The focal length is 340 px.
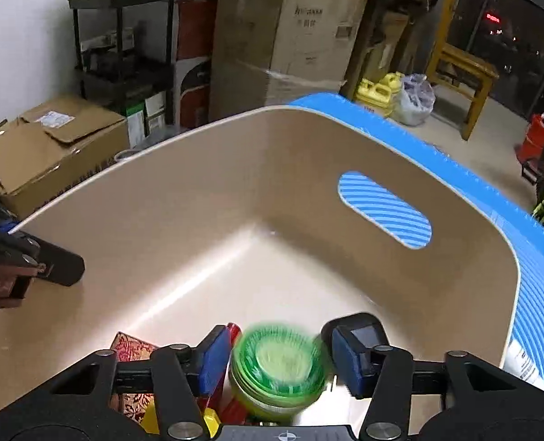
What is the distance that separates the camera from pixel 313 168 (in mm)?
260

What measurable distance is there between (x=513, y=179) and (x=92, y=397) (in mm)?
1963

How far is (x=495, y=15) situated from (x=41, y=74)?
10.084 ft

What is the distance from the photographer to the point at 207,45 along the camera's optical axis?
0.947 m

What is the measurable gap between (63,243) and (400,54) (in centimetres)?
176.9

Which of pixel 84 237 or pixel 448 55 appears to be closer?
pixel 84 237

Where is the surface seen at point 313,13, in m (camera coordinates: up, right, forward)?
(0.567, 0.103, 0.784)

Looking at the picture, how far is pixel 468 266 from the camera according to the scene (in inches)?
7.89

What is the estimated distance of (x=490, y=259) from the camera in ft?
0.601

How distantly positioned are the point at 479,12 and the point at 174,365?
123.89 inches

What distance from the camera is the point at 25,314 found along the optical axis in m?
0.144

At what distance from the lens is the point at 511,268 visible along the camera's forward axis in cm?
16.4

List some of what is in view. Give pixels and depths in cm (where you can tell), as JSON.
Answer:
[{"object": "patterned red box", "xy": [131, 349], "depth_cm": 17.8}, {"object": "round green tin", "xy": [278, 365]}]

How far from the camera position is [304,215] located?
0.286 metres

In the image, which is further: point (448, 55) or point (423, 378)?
point (448, 55)

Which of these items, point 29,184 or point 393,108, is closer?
point 29,184

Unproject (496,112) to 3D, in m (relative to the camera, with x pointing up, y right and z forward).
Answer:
(0.940, 1.803, 2.208)

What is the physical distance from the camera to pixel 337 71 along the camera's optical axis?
41.51 inches
